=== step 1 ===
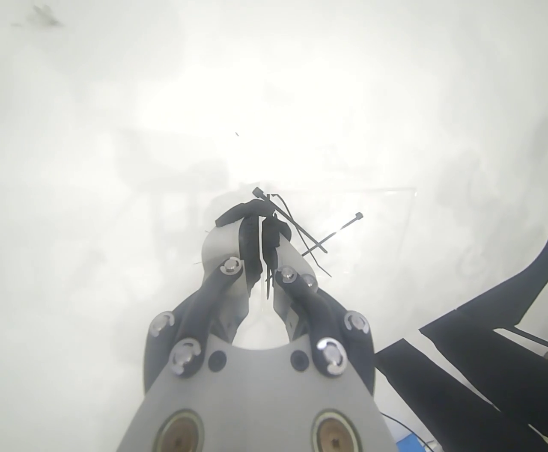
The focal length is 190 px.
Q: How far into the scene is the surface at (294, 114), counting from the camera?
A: approx. 5.6 inches
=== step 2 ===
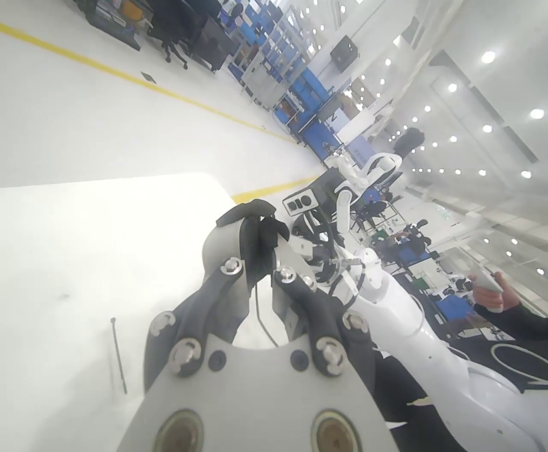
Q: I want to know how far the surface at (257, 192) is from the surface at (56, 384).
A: approx. 86.3 inches
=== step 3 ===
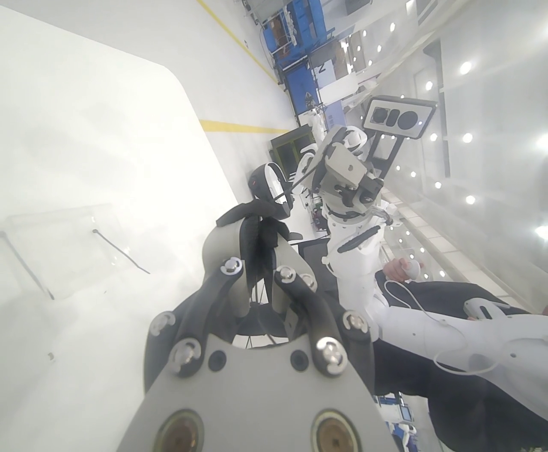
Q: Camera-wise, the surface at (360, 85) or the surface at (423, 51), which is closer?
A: the surface at (423, 51)
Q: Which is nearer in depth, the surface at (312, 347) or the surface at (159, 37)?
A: the surface at (312, 347)
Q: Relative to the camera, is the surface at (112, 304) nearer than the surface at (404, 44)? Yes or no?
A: yes
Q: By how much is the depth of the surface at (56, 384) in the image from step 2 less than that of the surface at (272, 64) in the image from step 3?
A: 183.6 inches
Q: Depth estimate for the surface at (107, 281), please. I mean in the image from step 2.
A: approx. 11.8 inches
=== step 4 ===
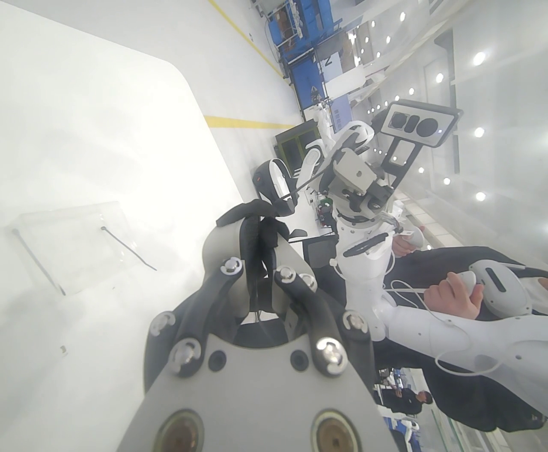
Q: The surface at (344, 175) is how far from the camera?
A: approx. 6.8 inches
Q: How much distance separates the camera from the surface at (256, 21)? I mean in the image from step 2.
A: approx. 169.8 inches
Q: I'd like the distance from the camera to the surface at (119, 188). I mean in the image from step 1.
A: approx. 5.1 inches
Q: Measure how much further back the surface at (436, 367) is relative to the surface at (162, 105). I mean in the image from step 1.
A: approx. 18.8 inches
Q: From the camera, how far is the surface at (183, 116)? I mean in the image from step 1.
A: approx. 5.0 inches
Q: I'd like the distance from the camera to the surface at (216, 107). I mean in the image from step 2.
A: approx. 115.5 inches
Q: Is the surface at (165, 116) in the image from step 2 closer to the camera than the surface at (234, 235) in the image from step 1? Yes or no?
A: no
